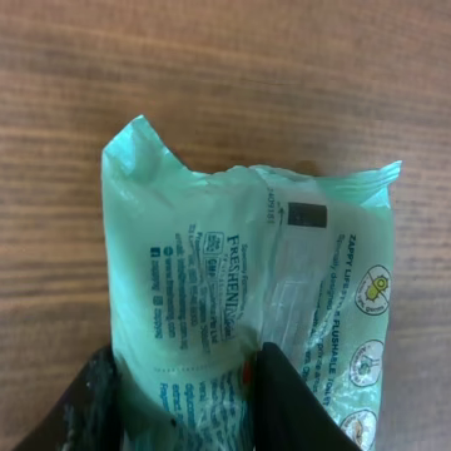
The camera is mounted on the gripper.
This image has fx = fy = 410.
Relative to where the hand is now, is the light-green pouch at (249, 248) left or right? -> right
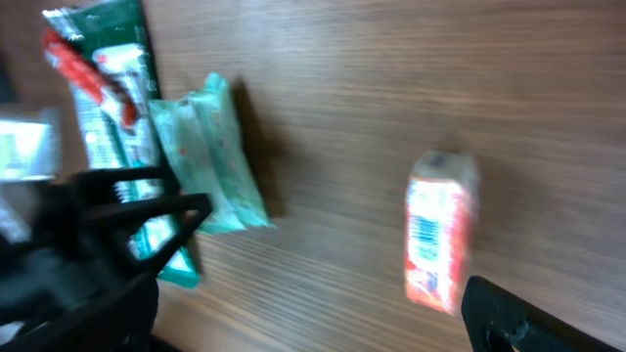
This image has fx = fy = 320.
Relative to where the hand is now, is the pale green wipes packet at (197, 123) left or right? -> left
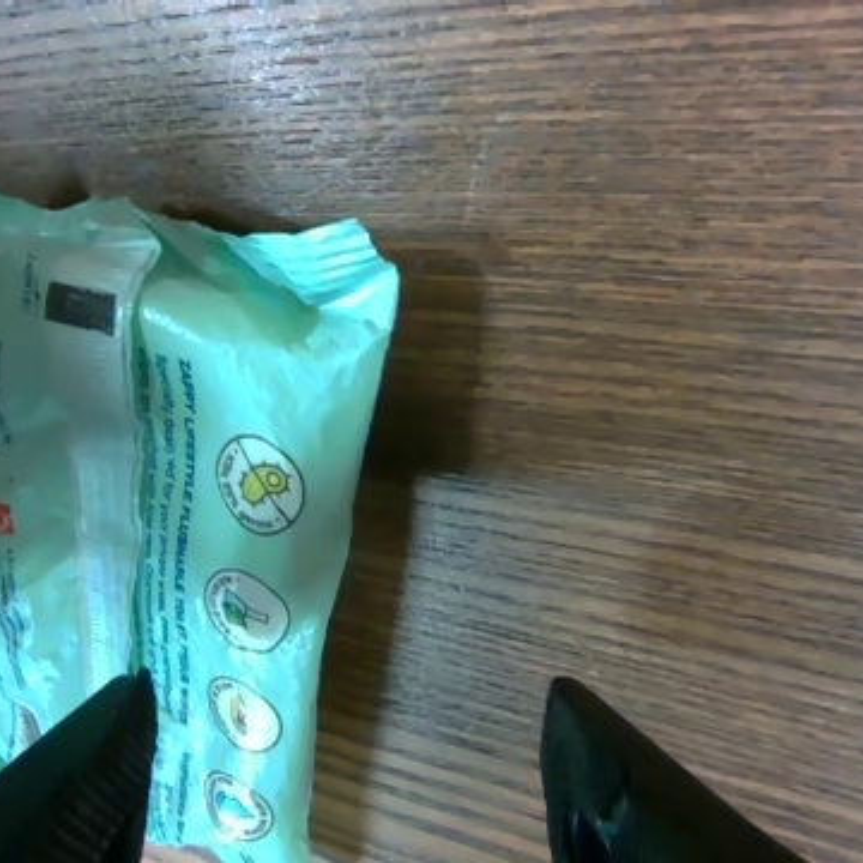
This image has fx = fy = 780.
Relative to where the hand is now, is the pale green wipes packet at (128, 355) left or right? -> left
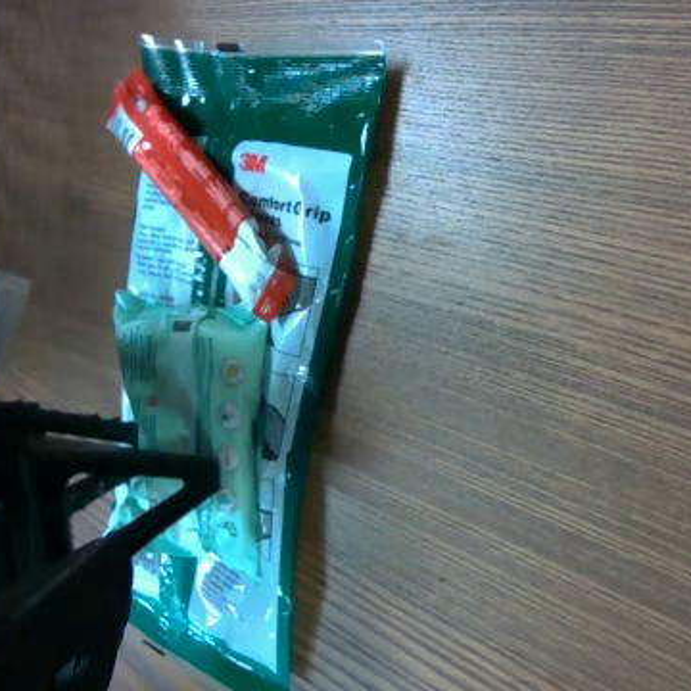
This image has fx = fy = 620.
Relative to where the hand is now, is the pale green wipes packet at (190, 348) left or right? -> left
